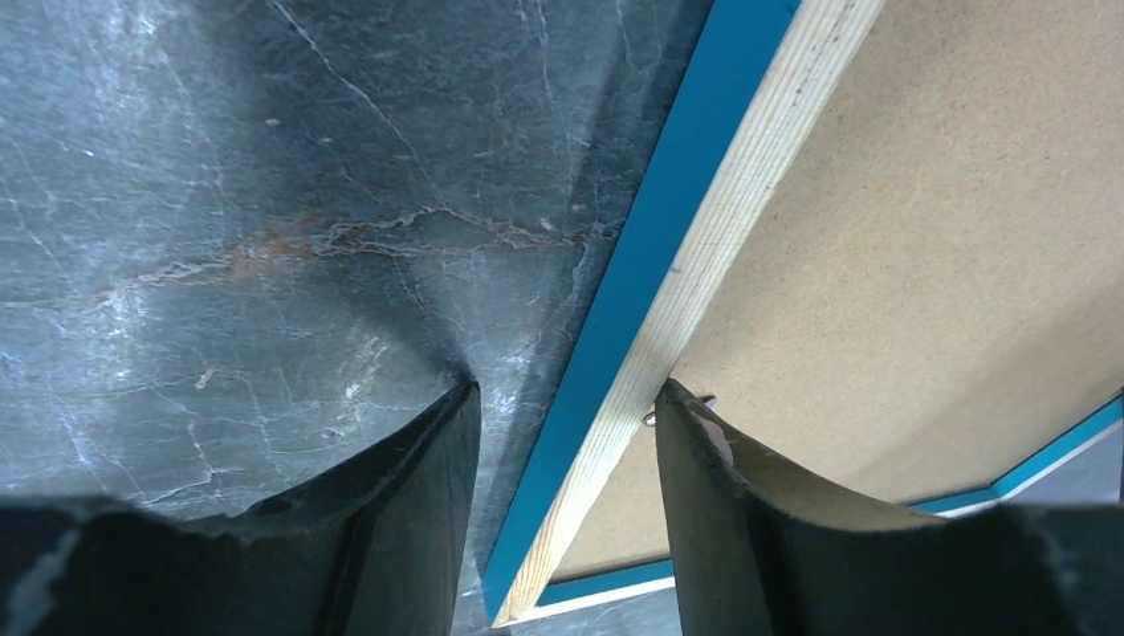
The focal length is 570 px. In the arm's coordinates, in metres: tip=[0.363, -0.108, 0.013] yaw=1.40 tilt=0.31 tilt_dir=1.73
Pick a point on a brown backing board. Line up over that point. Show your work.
Brown backing board: at (907, 343)
Spot straight below the gripper: (563, 391)
Error right in the image ≈ 0.116 m
Error up in the image ≈ -0.018 m (as if seen from straight overhead; perspective puts the point's pixel above the landing spot)
Image right, in the arm's axes = (cos(yaw), sin(yaw)) = (cos(1.40), sin(1.40)) = (0.170, 0.985)
Image up, in the arm's axes = (-sin(yaw), cos(yaw)) = (-0.985, 0.170)
Move = error right × image right + error up × image up = 0.116 × (0.170, 0.985) + (-0.018) × (-0.985, 0.170) = (0.037, 0.111) m
Goal = tip + move = (0.363, -0.108) + (0.037, 0.111) = (0.400, 0.003) m
Distance to move = √(0.037² + 0.111²) = 0.117 m
Lined up before moving (within 0.02 m)? 0.117 ≥ 0.02, so no
